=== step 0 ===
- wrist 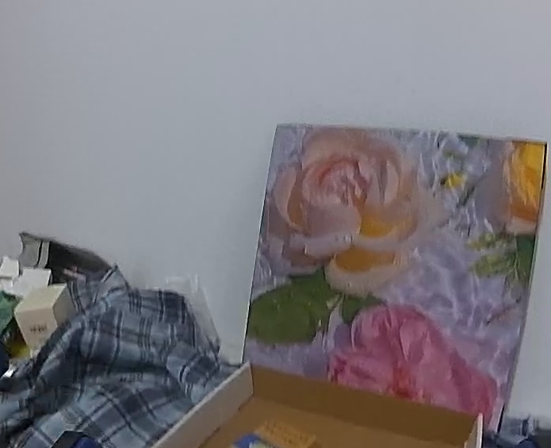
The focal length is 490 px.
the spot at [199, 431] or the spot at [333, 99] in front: the spot at [199, 431]
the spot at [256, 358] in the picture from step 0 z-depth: 54 centimeters
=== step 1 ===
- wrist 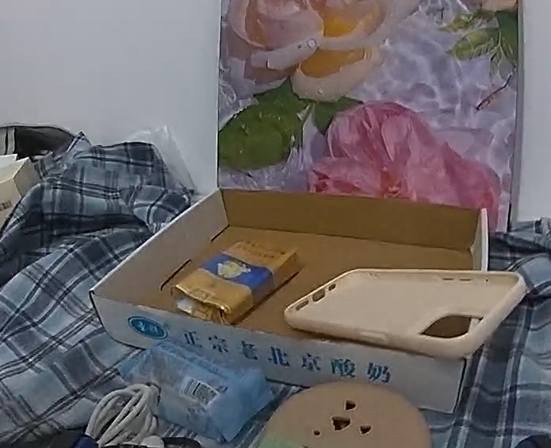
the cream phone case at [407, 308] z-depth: 27 centimeters
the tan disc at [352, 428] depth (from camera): 21 centimeters
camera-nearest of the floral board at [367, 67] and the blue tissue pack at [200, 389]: the blue tissue pack
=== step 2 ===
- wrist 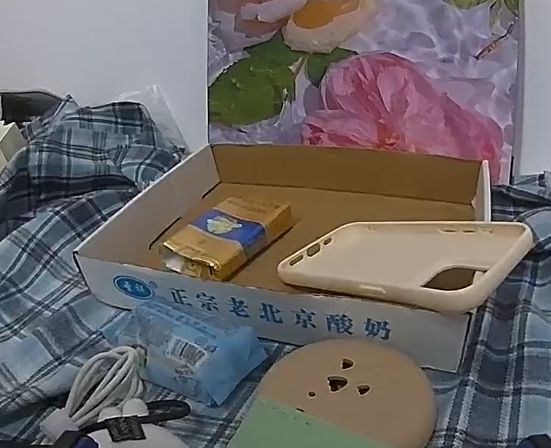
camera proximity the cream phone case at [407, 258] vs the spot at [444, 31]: the cream phone case at [407, 258]
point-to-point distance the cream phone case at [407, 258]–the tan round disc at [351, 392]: 9 centimeters
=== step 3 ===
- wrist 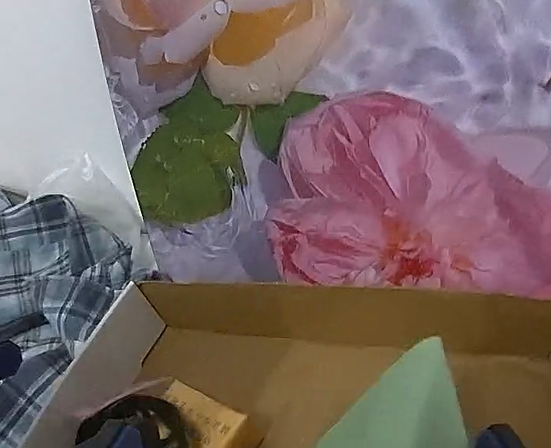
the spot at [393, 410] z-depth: 13 centimeters
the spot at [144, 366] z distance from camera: 27 centimeters
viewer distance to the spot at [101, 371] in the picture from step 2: 23 centimeters
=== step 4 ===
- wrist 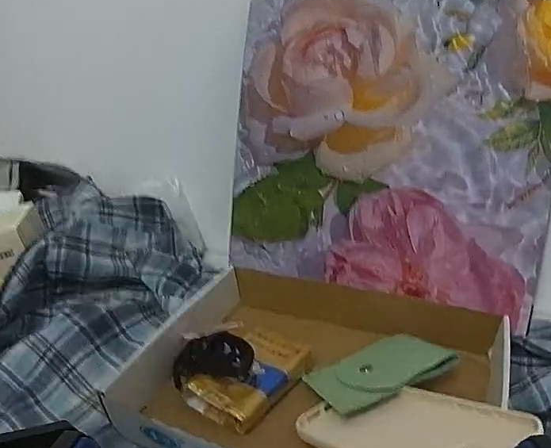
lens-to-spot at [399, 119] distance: 39 centimeters
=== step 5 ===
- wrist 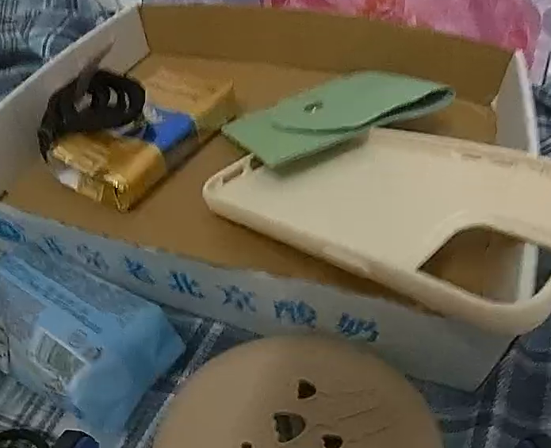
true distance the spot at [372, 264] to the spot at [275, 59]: 20 centimeters
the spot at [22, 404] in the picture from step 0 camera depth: 41 centimeters
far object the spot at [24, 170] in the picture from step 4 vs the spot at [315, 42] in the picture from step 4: the spot at [24, 170] in the picture from step 4
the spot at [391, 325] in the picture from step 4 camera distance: 38 centimeters
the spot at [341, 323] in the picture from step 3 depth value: 23 centimeters
